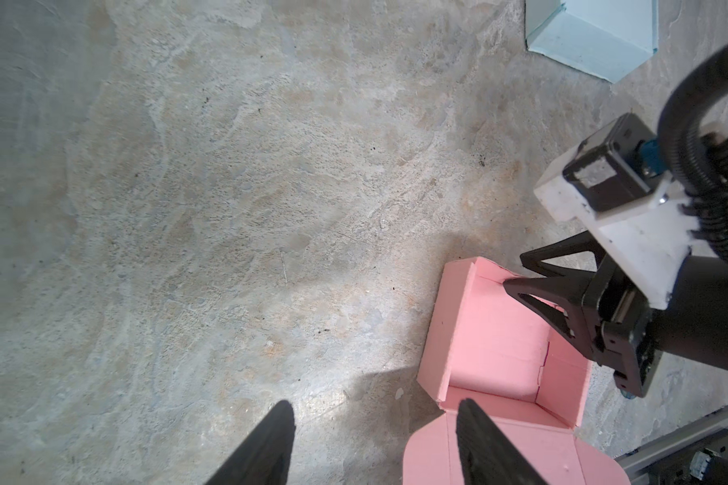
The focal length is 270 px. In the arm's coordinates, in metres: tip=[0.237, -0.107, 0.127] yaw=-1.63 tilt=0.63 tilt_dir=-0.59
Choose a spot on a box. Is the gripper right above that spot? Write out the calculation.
Box: pixel (500, 336)
Going straight down, the gripper lands at: (315, 339)
Gap right in the picture ≈ 0.179 m
Gap up in the picture ≈ -0.009 m
Picture right, in the arm's axes = (cos(yaw), sin(yaw)) = (cos(-1.63), sin(-1.63)) = (-0.059, -0.998)
Picture up, in the arm's axes = (-sin(yaw), cos(yaw)) = (0.998, -0.059)
Move = gap right × picture right + gap up × picture up = 0.179 × (-0.059, -0.998) + (-0.009) × (0.998, -0.059) = (-0.020, -0.178) m
New position = tip + move = (0.237, -0.107) + (-0.020, -0.178) = (0.217, -0.285) m
Length of the move = √((-0.020)² + (-0.178)²) = 0.179 m
Lined up (within 0.02 m)? 0.179 ≥ 0.02, so no
